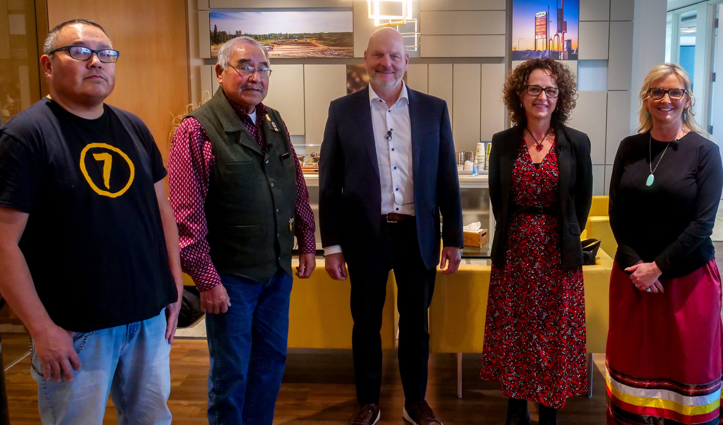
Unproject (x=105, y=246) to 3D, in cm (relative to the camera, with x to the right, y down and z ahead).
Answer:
(-71, 9, 174)

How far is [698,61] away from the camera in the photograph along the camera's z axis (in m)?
8.79

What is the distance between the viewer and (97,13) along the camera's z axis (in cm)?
505

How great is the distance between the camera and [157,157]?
201cm

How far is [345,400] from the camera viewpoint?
10.8 ft

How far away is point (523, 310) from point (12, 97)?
3635mm

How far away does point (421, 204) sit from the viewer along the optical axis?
2.60 meters

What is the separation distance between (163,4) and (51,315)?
539 cm

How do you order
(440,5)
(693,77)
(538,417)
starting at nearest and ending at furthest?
(538,417) → (440,5) → (693,77)

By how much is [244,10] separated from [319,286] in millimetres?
4864

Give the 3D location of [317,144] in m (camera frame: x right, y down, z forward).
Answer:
(-0.52, -0.81, 7.34)

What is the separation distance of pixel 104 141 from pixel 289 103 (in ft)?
18.3

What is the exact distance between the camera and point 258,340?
2.47 meters

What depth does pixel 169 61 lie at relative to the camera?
260 inches

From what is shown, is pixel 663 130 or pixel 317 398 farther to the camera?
pixel 317 398

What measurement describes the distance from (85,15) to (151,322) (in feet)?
12.5

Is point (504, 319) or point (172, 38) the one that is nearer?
point (504, 319)

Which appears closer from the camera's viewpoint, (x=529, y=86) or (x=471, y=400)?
(x=529, y=86)

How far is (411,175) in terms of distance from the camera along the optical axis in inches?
104

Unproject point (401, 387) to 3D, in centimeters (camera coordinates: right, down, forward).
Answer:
(22, 94, 337)

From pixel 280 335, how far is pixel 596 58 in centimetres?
584

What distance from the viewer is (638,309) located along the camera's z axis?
2.54 meters

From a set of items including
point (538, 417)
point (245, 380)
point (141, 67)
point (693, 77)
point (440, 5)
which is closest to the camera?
point (245, 380)
